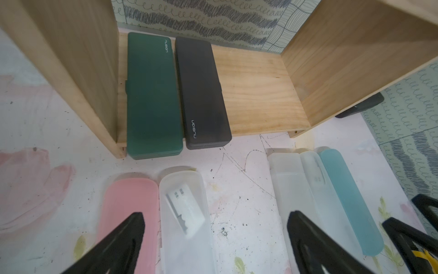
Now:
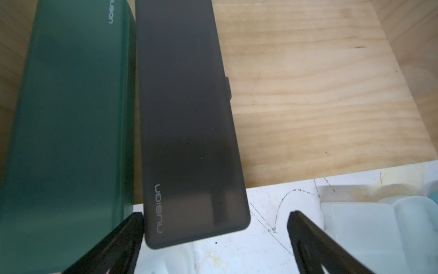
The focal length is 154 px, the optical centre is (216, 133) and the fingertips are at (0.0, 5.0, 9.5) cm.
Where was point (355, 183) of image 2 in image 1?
[283, 147]
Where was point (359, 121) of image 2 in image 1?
[278, 108]
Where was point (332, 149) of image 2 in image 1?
[268, 119]
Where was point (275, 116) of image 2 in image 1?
[243, 103]
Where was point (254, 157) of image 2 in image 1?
[234, 120]
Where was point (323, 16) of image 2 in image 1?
[261, 61]
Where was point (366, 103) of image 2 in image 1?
[281, 101]
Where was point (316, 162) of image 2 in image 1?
[261, 124]
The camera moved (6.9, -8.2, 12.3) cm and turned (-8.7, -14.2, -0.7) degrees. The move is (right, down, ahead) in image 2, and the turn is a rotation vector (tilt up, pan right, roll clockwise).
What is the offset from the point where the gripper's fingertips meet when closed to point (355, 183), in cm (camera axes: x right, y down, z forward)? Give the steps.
Match in image 1: (283, 147)
Lens distortion: small
Without the rotation = (283, 147) rotated by (8.7, 14.2, 0.7) degrees = (335, 125)
Parallax in y = 125 - 183 = -58 px
Pixels from centre = 125 - 133 = -8 px
Depth = (focal length * move down - pixels from centre * move ahead) / parallax = (154 * (-8.2) - (-8) * 12.3) / (-58) = (-1262.8 - (-98.4)) / (-58) = -1164.4 / (-58) = 20.1 cm
Right of the camera ≈ 18.3 cm
Down from the camera ≈ 6.2 cm
From the fingertips = (right, down, depth) - fingertips = (18.3, 6.2, 20.1) - (0.0, 5.0, 9.5) = (18.3, 1.2, 10.6) cm
Would the fingertips close on that exact spot? no
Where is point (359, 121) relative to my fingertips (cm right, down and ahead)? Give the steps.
Match in image 1: (278, 108)
Lens distortion: small, but non-square pixels can throw off triangulation
Depth ≈ 15.3 cm
Right of the camera = (x - centre x) * depth / focal length = (359 - 216) * 15.3 / 154 = 14.2 cm
Down from the camera = (y - centre y) * depth / focal length = (121 - 133) * 15.3 / 154 = -1.2 cm
From the fingertips = (right, down, depth) - fingertips = (14.2, -1.2, 15.3) - (0.0, 5.0, 9.5) = (14.2, -6.2, 5.8) cm
Would the fingertips close on that exact spot? no
